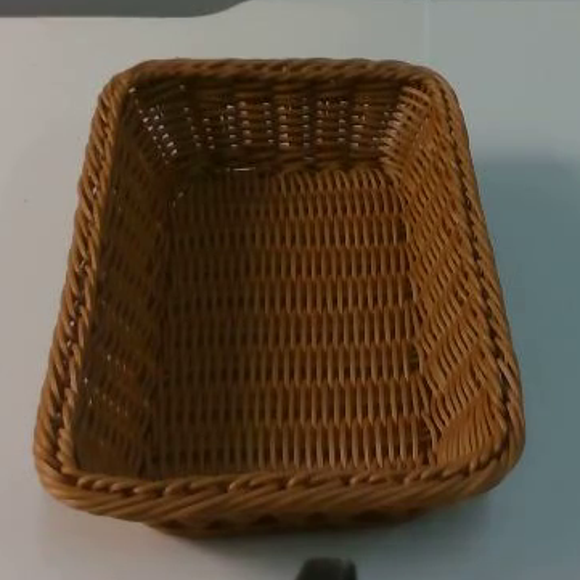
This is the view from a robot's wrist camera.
- Do you know how wide the wicker basket is?
A) 332 millimeters B) 573 millimeters C) 987 millimeters D) 192 millimeters
- D
